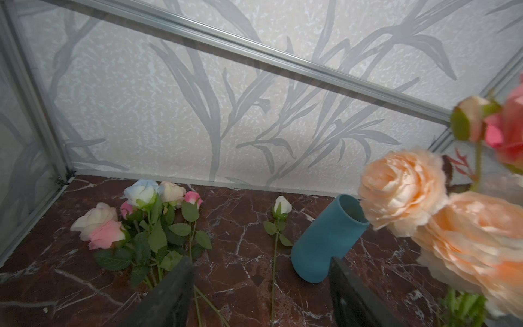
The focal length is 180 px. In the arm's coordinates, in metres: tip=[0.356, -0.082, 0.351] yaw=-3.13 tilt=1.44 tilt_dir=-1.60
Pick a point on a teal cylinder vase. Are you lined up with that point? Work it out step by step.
Teal cylinder vase: at (325, 240)
Going straight down, the gripper lands: below the picture
Error right in the picture ~ 0.205 m
Error up in the picture ~ 0.178 m
Picture right, in the arm's axes = (cos(yaw), sin(yaw)) = (cos(-3.13), sin(-3.13)) = (-1.000, -0.012)
Picture up, in the arm's axes = (-sin(yaw), cos(yaw)) = (0.012, -1.000)
Move = error right * picture right + error up * picture up = 0.205 * (-1.000, -0.012) + 0.178 * (0.012, -1.000) = (-0.203, -0.180) m
Target = tip + move = (0.356, -0.082) + (-0.203, -0.180) = (0.153, -0.262) m
Distance to move = sqrt((-0.203)**2 + (-0.180)**2) = 0.271 m
Lined up (within 0.02 m)? 0.271 >= 0.02, so no
